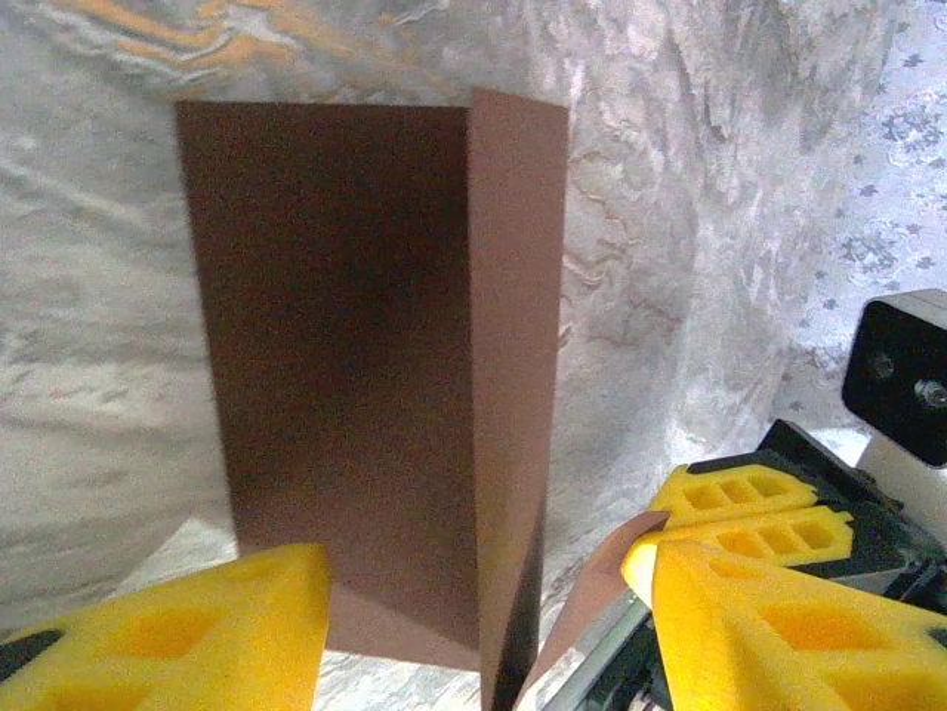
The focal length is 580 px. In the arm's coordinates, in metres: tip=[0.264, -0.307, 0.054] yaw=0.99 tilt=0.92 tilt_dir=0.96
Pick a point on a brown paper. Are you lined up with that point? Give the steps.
Brown paper: at (379, 243)
Where the gripper would land if it went straight down: (387, 514)
Offset right in the image ≈ 0.002 m
Offset up in the image ≈ 0.050 m
Image right, in the arm's axes = (cos(yaw), sin(yaw)) = (cos(0.99), sin(0.99)) = (0.549, 0.836)
Image up, in the arm's axes = (-sin(yaw), cos(yaw)) = (-0.836, 0.549)
Move = offset right × image right + offset up × image up = 0.002 × (0.549, 0.836) + 0.050 × (-0.836, 0.549) = (-0.041, 0.029) m
New position = tip + move = (0.264, -0.307) + (-0.041, 0.029) = (0.223, -0.278) m
Length of the move = √((-0.041)² + 0.029²) = 0.050 m
Lined up (within 0.02 m)? 0.050 ≥ 0.02, so no
